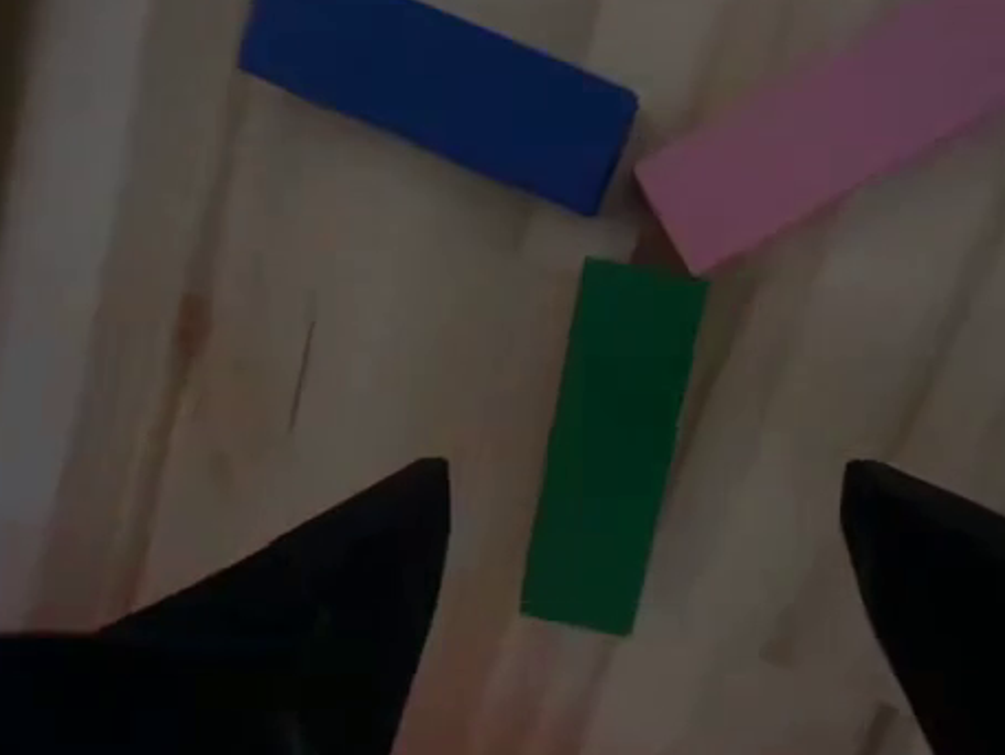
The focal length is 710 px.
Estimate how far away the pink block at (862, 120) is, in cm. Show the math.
True span ≈ 2.4 cm
Endpoints: (825, 52), (889, 170)
Apparent span = sqrt((889 - 825)^2 + (170 - 52)^2) = 134 px
Depth = focal length * true span / apparent span = 710 * 2.4 / 134 = 12.7 cm
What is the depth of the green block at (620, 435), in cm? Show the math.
True span ≈ 2.5 cm
Endpoints: (554, 421), (676, 447)
Apparent span = sqrt((676 - 554)^2 + (447 - 421)^2) = 125 px
Depth = focal length * true span / apparent span = 710 * 2.5 / 125 = 14.2 cm
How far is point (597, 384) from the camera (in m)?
0.139
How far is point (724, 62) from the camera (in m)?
0.141
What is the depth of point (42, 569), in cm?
17.1
